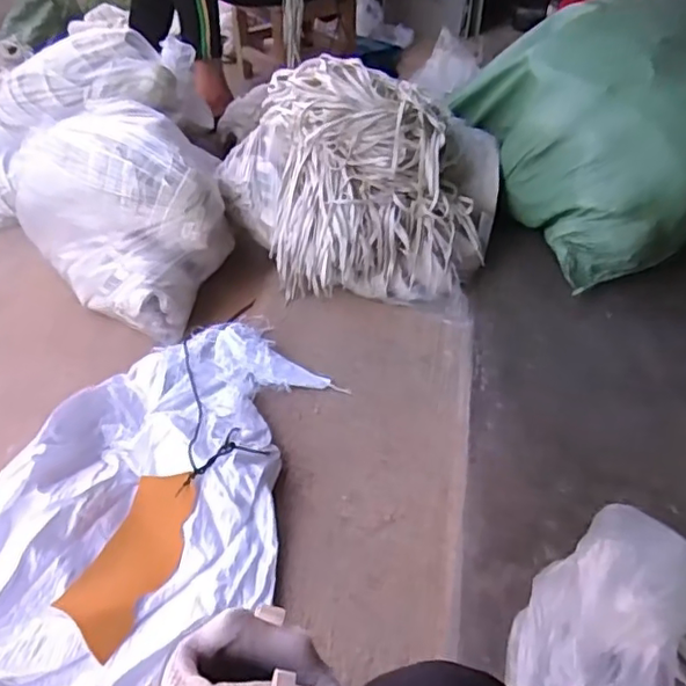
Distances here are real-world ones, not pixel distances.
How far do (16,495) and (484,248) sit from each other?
91.5 centimetres

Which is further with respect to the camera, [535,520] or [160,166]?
[160,166]

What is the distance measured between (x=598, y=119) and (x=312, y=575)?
0.89m

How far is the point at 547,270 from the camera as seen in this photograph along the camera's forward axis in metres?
1.31

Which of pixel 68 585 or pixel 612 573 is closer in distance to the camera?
pixel 612 573

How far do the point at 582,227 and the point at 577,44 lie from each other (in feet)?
1.18

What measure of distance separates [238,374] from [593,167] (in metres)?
0.72

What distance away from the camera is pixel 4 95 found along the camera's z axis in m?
1.52

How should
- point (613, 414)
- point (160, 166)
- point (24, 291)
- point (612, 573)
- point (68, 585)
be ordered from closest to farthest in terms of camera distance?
point (612, 573)
point (68, 585)
point (613, 414)
point (160, 166)
point (24, 291)

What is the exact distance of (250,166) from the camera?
4.249ft

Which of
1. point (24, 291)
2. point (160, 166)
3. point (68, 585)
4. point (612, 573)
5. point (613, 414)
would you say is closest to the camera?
point (612, 573)

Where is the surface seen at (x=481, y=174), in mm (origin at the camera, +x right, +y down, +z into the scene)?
(278, -339, 1345)

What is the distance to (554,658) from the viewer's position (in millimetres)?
664

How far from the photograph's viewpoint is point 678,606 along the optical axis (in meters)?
0.68

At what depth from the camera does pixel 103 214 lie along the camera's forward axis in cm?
122.4

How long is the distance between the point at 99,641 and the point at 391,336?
0.68 metres

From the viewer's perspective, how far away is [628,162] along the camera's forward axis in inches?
44.67

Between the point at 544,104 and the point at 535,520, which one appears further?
the point at 544,104

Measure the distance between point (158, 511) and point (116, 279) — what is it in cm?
49.5

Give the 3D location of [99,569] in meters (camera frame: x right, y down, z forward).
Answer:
(-0.322, 0.299, 0.884)

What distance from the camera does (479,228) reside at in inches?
51.90

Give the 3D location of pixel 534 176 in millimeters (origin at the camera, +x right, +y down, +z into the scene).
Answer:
(368, -319, 1284)

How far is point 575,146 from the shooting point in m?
1.21
